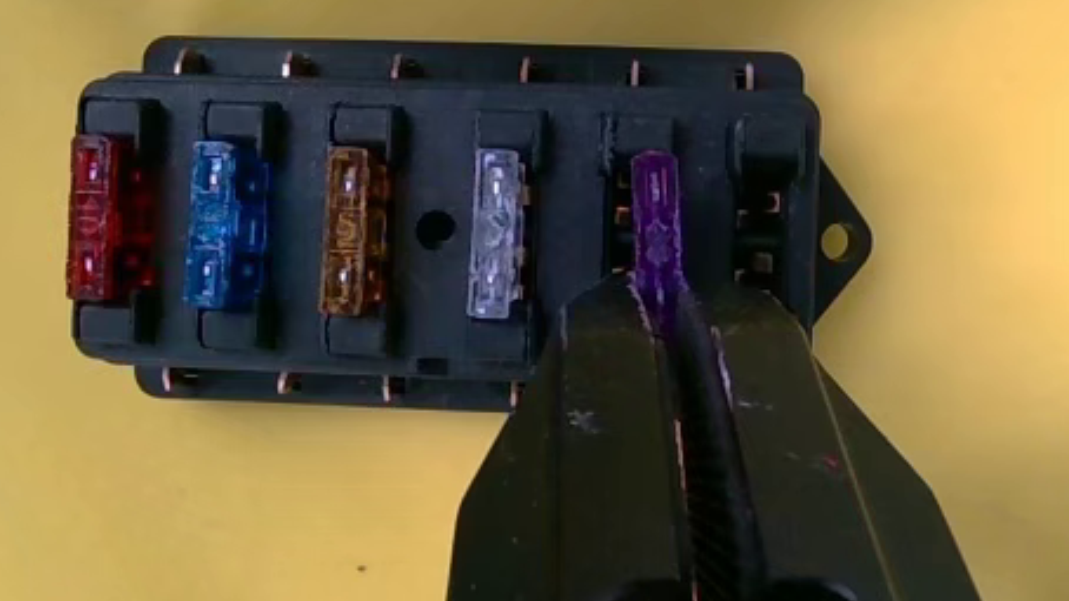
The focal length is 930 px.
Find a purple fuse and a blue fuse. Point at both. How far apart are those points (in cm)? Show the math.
Purple fuse: at (653, 227), depth ≈ 10.6 cm
Blue fuse: at (222, 227), depth ≈ 11.8 cm
Offset across the image ≈ 5.4 cm
Depth offset = 11.8 - 10.6 = 1.2 cm
Total distance = √(offset across the image² + depth offset²) = √(5.4² + 1.2²) = 5.5 cm
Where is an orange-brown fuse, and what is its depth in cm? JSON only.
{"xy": [354, 232], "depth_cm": 11.8}
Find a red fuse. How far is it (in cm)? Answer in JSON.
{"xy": [102, 220], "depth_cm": 11.8}
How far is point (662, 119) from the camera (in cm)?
11.6
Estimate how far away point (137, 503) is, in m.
0.14
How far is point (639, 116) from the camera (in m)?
0.12
